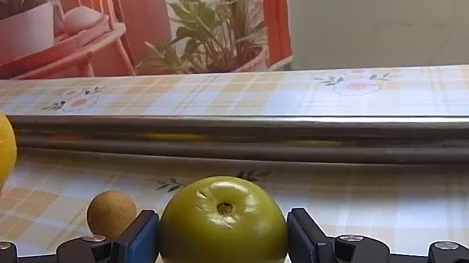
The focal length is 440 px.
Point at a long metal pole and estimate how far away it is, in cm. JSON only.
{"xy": [260, 139], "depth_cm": 25.8}
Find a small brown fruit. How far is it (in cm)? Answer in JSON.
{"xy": [112, 209], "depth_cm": 22.0}
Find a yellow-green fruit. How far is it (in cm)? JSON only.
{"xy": [221, 228], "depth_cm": 12.3}
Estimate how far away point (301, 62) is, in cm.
137.2
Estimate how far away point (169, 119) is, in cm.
28.3
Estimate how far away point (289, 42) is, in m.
1.25
